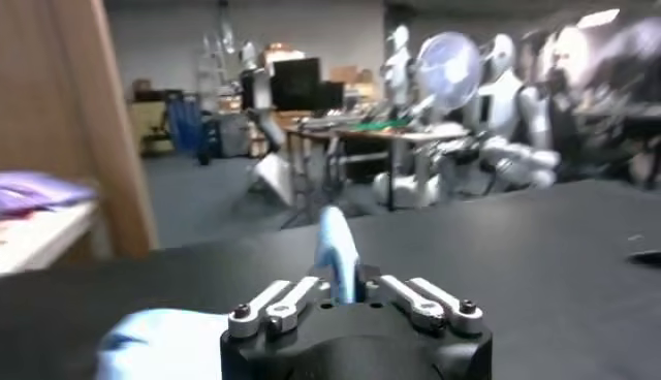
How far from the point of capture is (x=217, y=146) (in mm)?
6225

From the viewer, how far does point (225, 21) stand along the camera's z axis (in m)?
7.01

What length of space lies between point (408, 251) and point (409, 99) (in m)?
2.51

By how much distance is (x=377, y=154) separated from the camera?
403.6 centimetres

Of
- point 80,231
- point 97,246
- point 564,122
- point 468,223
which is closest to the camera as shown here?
point 468,223

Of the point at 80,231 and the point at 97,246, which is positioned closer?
the point at 80,231

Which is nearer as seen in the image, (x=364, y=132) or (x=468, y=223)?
(x=468, y=223)

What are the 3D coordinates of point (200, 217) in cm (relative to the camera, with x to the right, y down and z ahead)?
(-119.7, 23.7, 310.5)

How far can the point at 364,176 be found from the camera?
13.651ft

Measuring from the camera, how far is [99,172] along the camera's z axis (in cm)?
115.5

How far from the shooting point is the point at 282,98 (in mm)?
2153

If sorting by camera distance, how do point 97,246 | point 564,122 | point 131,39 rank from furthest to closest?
point 131,39, point 564,122, point 97,246

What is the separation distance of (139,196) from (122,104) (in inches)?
9.24

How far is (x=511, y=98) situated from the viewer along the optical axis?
1.79 m

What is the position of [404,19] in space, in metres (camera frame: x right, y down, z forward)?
(1.438, -3.399, 6.665)

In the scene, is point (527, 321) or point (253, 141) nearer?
point (527, 321)

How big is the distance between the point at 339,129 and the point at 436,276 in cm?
189.2

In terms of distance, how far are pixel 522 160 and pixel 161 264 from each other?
1.67 metres

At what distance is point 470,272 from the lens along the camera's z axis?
16.65 inches

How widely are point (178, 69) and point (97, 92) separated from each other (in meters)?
7.22

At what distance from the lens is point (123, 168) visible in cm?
89.3

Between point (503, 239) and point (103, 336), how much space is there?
51.9 centimetres

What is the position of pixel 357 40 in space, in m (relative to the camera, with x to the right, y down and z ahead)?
(0.548, -3.130, 7.039)
